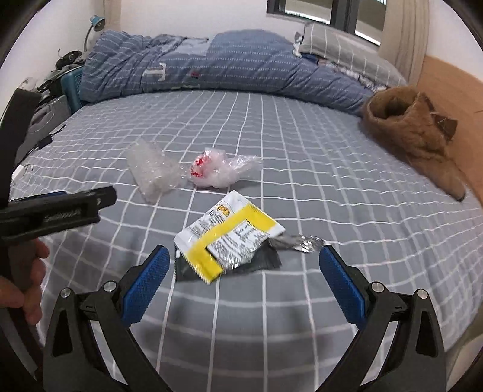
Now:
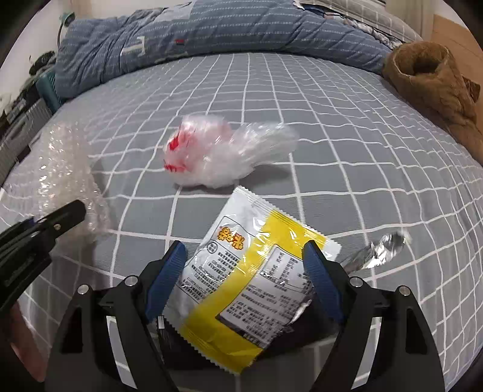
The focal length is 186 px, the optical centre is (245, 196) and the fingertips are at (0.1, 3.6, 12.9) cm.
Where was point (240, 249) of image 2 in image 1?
[226, 216]
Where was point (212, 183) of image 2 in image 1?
[217, 185]
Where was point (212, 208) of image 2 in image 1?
[216, 199]
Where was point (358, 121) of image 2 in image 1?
[317, 158]
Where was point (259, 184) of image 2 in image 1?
[241, 188]
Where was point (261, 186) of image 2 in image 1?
[242, 189]
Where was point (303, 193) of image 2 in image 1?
[265, 196]
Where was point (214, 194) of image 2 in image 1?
[218, 192]
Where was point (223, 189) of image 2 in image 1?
[223, 189]
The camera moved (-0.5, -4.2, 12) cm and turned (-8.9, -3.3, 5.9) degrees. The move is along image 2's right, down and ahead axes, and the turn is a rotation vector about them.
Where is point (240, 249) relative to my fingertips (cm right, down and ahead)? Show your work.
Match in image 1: (226, 216)
Lens distortion: small
Without the rotation = (226, 216) rotated by (8.9, 3.3, -5.9) degrees = (237, 188)
Parallax in y = 188 − 249 = -61 px
Pixels from centre = 188 − 196 = -8 px
Depth = (focal length × move down − pixels from centre × move ahead) ÷ parallax = (186 × (-4.2) − (-8) × 12) ÷ (-61) = (-781.2 − (-96)) ÷ (-61) = -685.2 ÷ (-61) = 11.2 cm
Right of the camera = (x − centre x) × depth ÷ focal length = (240 − 245) × 11.2 ÷ 186 = -0.3 cm
Down from the camera = (y − centre y) × depth ÷ focal length = (249 − 196) × 11.2 ÷ 186 = 3.2 cm
From the fingertips = (right, down, depth) − fingertips = (-0.3, 3.2, 11.2) − (0.1, 3.6, 12.9) = (-0.4, -0.4, -1.7) cm
Between the fingers? yes
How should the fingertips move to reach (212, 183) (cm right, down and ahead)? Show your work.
Match in image 1: (217, 185)
Lens distortion: small
Without the rotation = (217, 185) rotated by (8.9, 3.3, -5.9) degrees = (225, 158)
Parallax in y = 158 − 183 = -25 px
Pixels from centre = 158 − 196 = -38 px
Depth = (focal length × move down − pixels from centre × move ahead) ÷ parallax = (186 × (-4.2) − (-38) × 12) ÷ (-25) = (-781.2 − (-456)) ÷ (-25) = -325.2 ÷ (-25) = 13.0 cm
Right of the camera = (x − centre x) × depth ÷ focal length = (212 − 245) × 13.0 ÷ 186 = -2.3 cm
Down from the camera = (y − centre y) × depth ÷ focal length = (183 − 196) × 13.0 ÷ 186 = -0.9 cm
From the fingertips = (right, down, depth) − fingertips = (-2.3, -0.9, 13.0) − (0.1, 3.6, 12.9) = (-2.4, -4.5, 0.1) cm
Between the fingers? no
